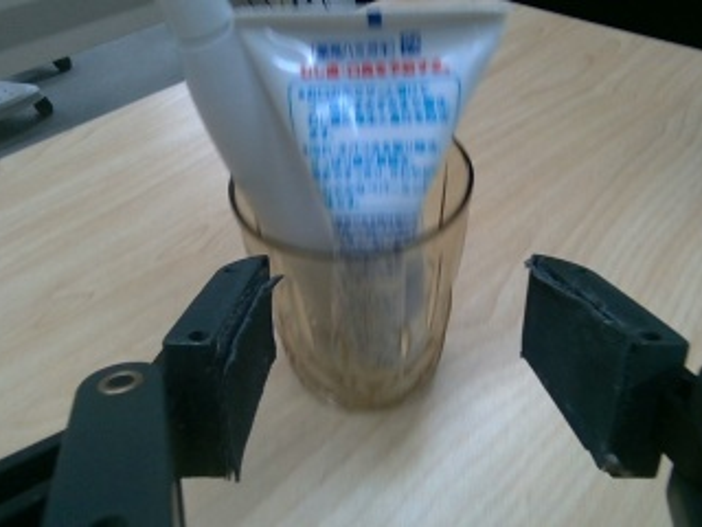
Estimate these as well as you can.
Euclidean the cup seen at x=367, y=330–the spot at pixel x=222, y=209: 6 in
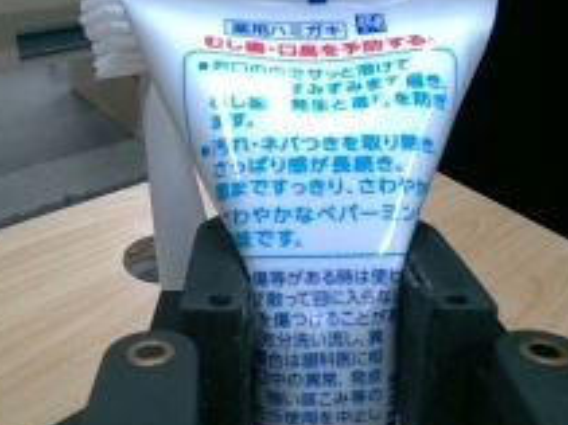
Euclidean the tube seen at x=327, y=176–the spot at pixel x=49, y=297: 11 in
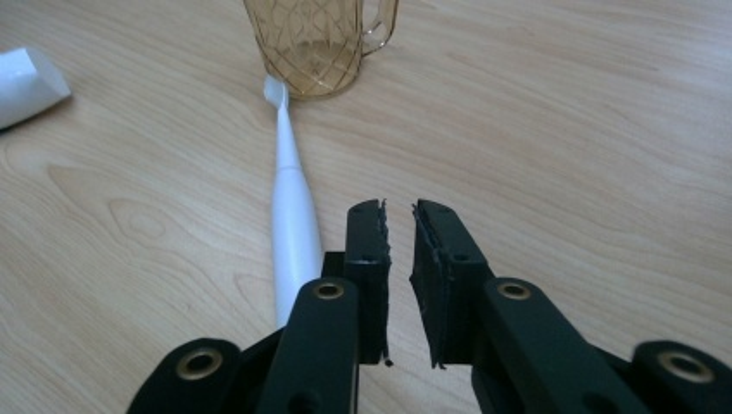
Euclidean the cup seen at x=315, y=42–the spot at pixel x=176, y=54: 5 in
